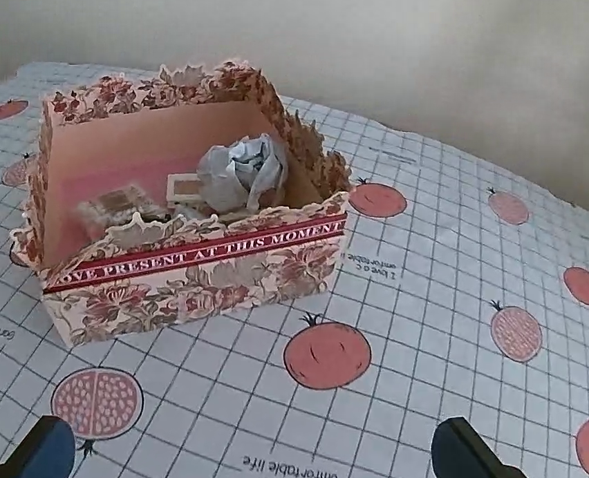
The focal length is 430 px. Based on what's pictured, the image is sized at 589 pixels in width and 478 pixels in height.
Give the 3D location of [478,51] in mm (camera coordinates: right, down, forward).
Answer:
(273, -280, 539)

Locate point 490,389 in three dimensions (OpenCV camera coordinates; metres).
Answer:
(0.169, 0.121, 0.316)

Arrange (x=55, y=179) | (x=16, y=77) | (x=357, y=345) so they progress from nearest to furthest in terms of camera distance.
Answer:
(x=357, y=345), (x=55, y=179), (x=16, y=77)

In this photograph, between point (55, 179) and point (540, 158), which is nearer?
point (55, 179)

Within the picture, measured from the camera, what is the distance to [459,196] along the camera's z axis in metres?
0.51

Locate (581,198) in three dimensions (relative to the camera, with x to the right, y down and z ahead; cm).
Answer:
(46.5, -8.1, 57.3)

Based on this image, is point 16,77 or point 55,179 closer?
point 55,179

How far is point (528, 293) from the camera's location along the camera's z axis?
1.330 feet

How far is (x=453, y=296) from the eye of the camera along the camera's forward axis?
15.13 inches

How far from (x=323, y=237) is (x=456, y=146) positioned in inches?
17.41

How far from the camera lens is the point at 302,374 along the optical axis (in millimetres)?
303

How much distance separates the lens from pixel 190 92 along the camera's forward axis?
422 mm

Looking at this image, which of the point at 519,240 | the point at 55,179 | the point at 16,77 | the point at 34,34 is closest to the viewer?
the point at 55,179

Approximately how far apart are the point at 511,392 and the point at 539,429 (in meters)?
0.04

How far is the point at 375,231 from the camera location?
432 millimetres

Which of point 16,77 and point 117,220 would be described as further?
point 16,77

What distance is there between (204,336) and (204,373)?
0.03 meters

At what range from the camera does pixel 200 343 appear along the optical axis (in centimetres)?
31.0

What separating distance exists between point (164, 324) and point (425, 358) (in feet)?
0.70

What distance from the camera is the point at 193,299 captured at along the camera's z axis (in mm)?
307

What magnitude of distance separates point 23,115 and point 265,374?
1.810 feet

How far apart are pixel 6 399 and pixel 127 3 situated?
31.20 inches

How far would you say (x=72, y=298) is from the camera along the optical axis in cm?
26.3
